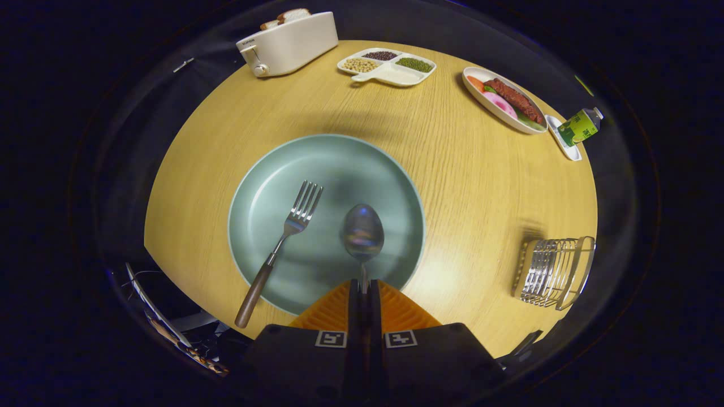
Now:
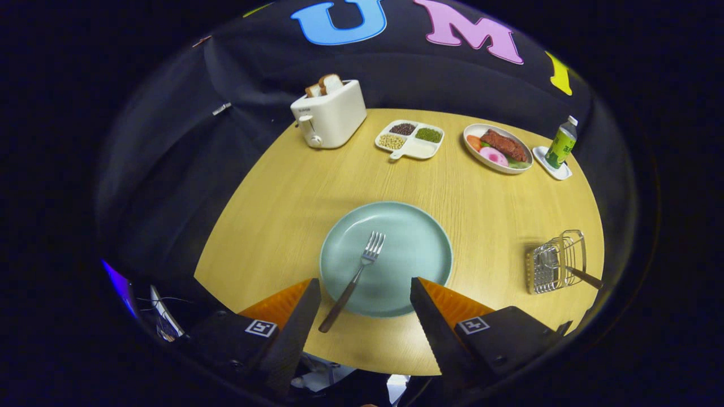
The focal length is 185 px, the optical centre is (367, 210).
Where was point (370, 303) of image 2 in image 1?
[298, 291]
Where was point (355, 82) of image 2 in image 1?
[327, 13]
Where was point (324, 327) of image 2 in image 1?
[241, 320]
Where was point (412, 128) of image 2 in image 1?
[392, 55]
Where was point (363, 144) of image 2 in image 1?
[322, 69]
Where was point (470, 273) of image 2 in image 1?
[448, 259]
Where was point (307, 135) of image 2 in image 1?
[253, 66]
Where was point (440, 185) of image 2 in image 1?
[422, 121]
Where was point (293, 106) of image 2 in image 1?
[239, 42]
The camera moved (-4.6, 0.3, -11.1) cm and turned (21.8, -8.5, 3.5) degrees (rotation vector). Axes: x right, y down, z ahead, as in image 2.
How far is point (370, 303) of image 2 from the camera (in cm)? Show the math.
In image 1: (298, 291)
Lens distortion: too large to triangulate
Depth ≈ 23.8 cm
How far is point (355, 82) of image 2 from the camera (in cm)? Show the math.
In image 1: (327, 13)
Lens distortion: too large to triangulate
Depth ≈ 40.7 cm
